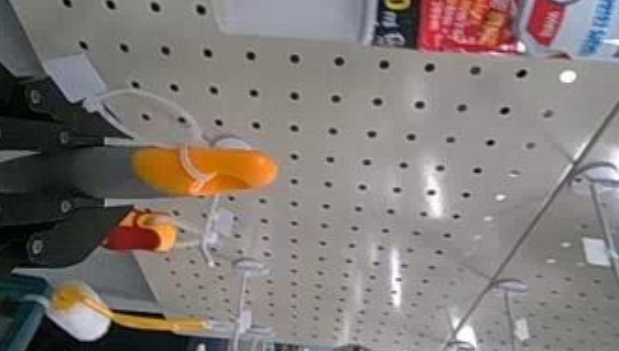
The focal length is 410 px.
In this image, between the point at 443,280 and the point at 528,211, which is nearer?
the point at 528,211

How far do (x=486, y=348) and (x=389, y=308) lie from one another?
0.177 m

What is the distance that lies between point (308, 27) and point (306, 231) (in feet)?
0.899

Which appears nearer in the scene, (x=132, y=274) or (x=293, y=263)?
(x=293, y=263)

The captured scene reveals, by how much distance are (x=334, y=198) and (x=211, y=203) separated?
0.116m

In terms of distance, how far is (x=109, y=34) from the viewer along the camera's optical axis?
10.32 inches

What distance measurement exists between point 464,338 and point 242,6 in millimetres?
542

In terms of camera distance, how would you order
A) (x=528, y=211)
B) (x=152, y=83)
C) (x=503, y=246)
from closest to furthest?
(x=152, y=83) < (x=528, y=211) < (x=503, y=246)

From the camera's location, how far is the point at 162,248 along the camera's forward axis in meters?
0.266

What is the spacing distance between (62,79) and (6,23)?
0.067 meters

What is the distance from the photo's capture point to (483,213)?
0.357 m

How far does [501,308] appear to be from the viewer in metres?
0.479

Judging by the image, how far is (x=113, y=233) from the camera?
26.1cm

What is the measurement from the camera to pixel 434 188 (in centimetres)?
33.9

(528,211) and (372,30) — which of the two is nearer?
(372,30)

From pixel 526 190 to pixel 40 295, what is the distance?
0.390 metres

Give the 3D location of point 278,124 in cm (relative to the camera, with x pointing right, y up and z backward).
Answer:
(-2.3, 3.8, -30.4)

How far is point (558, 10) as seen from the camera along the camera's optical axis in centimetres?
13.3

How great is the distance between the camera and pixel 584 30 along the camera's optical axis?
13.7cm

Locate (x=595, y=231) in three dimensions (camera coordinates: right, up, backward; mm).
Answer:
(254, -50, -365)

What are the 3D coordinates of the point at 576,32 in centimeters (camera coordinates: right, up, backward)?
(8.9, 4.8, -13.8)

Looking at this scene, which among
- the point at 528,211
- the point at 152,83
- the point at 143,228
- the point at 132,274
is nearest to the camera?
the point at 143,228

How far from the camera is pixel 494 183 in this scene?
329 mm
